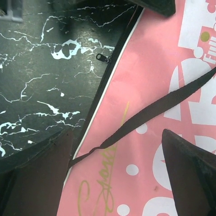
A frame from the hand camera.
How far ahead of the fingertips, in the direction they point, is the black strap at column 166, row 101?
8.1cm
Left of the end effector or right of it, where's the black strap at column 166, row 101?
right
